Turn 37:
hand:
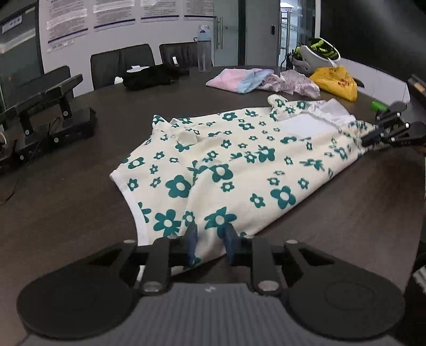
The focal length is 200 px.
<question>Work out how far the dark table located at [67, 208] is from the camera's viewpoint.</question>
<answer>Approx. 20.1 cm</answer>
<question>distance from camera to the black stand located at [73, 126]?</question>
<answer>Approx. 32.0 cm</answer>
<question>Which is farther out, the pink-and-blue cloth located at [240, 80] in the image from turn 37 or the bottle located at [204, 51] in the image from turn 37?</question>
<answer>The bottle</answer>
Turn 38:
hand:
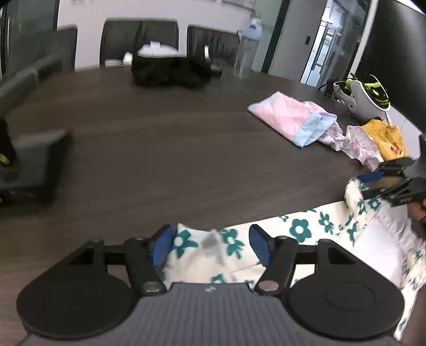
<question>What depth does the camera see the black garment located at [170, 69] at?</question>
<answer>Approx. 48.1 cm</answer>
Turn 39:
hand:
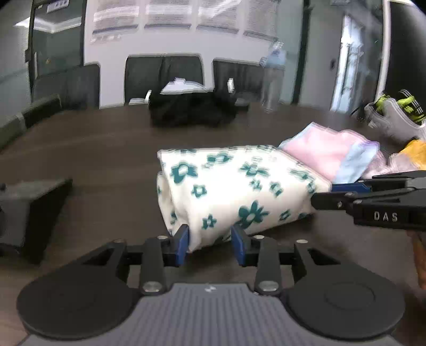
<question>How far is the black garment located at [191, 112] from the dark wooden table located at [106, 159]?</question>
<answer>Approx. 24.6 cm</answer>
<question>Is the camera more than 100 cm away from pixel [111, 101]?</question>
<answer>Yes</answer>
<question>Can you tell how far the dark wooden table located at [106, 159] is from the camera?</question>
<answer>Approx. 31.0 cm</answer>
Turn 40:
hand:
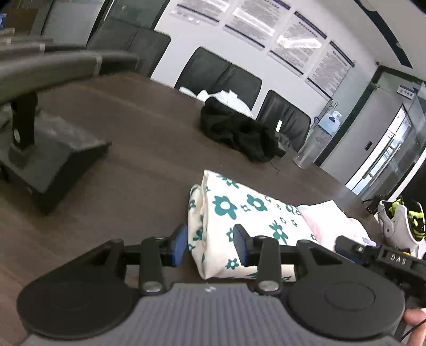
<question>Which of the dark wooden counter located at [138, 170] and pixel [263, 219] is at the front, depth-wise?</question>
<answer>Pixel [263, 219]</answer>
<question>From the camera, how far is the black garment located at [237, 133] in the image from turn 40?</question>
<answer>Approx. 49.4 cm</answer>
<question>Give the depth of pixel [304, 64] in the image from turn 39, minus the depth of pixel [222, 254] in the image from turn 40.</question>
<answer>250.8 cm</answer>
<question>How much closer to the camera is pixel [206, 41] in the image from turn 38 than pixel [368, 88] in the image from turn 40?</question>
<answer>101.4 cm</answer>
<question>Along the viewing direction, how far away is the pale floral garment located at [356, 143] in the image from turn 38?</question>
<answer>Approx. 40.1 cm</answer>
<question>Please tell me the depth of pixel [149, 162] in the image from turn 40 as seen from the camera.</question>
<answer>Approx. 28.1 cm</answer>
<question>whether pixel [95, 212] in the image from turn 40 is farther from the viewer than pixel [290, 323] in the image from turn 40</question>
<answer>Yes</answer>
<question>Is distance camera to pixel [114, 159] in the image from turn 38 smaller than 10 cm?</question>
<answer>No</answer>
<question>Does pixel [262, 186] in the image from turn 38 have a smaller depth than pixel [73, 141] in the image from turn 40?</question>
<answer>No</answer>
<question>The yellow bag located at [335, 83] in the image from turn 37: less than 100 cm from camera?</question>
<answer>Yes</answer>
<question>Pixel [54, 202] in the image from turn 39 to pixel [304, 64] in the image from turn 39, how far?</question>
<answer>Approx. 364.8 cm</answer>
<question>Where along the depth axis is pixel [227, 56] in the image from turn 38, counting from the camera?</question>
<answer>Approx. 141.5 cm</answer>
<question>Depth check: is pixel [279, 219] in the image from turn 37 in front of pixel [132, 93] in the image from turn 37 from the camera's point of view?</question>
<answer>Yes</answer>
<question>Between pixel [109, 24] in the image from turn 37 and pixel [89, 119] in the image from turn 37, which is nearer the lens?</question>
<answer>Pixel [89, 119] in the image from turn 37</answer>
